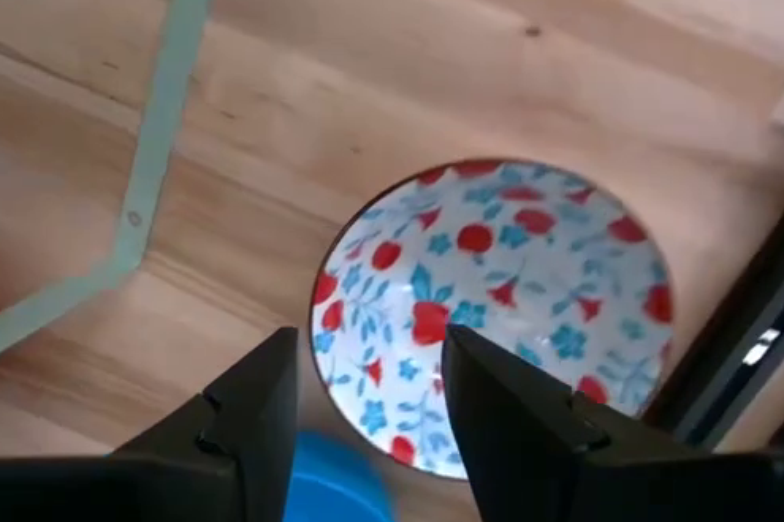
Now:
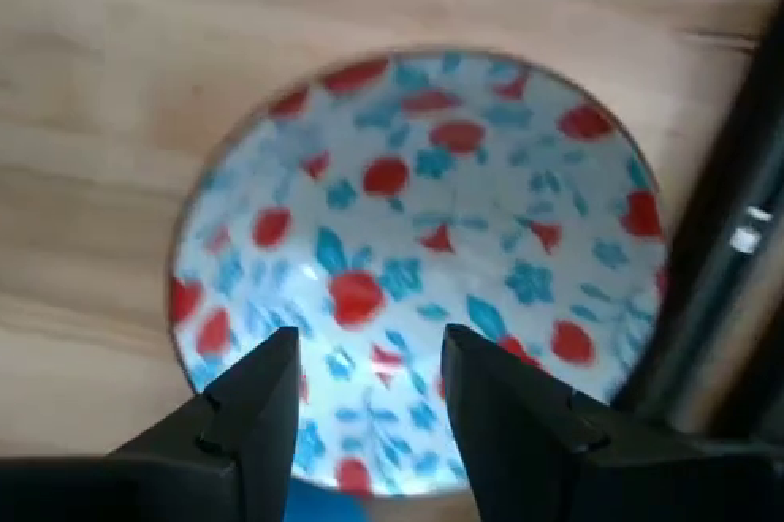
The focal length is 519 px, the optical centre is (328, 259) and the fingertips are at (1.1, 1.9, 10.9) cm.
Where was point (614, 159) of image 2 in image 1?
[645, 260]
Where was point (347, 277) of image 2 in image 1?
[428, 305]
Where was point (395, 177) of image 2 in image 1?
[481, 241]
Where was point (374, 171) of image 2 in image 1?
[467, 233]
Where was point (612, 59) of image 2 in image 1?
[670, 191]
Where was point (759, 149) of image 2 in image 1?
[772, 286]
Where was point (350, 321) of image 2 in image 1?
[422, 338]
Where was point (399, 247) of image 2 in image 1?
[474, 292]
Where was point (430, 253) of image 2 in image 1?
[496, 302]
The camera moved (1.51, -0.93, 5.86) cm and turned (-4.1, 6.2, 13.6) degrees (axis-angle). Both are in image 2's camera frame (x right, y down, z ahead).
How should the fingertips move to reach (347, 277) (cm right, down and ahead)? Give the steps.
Same point in image 1: (428, 305)
Lens distortion: small
With the camera's turn undone = (428, 305) rotated by (4.1, -6.2, -13.6) degrees = (375, 250)
Parallax in x = 375 - 347 = 28 px
Pixels from centre = 375 - 328 = 47 px
Depth = (focal length × move right - pixels from centre × move ahead) / parallax = (519 × 1.51 - 47 × 5.86) / 28 = (783.69 - 275.42) / 28 = 508.27 / 28 = 18.2 cm
Right of the camera = (x - centre x) × depth / focal length = (347 - 328) × 18.2 / 519 = 0.7 cm
Down from the camera = (y - centre y) × depth / focal length = (277 - 259) × 18.2 / 519 = 0.6 cm
Offset = (right, down, depth) - fingertips = (0.7, 0.6, 18.2) - (1.1, 1.9, 10.9) = (-0.4, -1.3, 7.3) cm
Between the fingers? no
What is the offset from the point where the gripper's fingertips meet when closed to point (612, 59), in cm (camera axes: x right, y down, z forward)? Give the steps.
Same point in image 1: (670, 191)
Lens distortion: small
With the camera's turn undone = (670, 191) rotated by (4.1, -6.2, -13.6) degrees = (572, 89)
Parallax in x = 572 - 612 = -40 px
Pixels from centre = 572 - 328 = 244 px
Depth = (focal length × move right - pixels from centre × move ahead) / parallax = (519 × 1.51 - 244 × 5.86) / (-40) = (783.69 - 1429.84) / (-40) = -646.15 / (-40) = 16.2 cm
Right of the camera = (x - centre x) × depth / focal length = (612 - 328) × 16.2 / 519 = 8.9 cm
Down from the camera = (y - centre y) × depth / focal length = (59 - 259) × 16.2 / 519 = -6.2 cm
Offset = (right, down, depth) - fingertips = (8.9, -6.2, 16.2) - (1.1, 1.9, 10.9) = (7.8, -8.1, 5.3) cm
Between the fingers? no
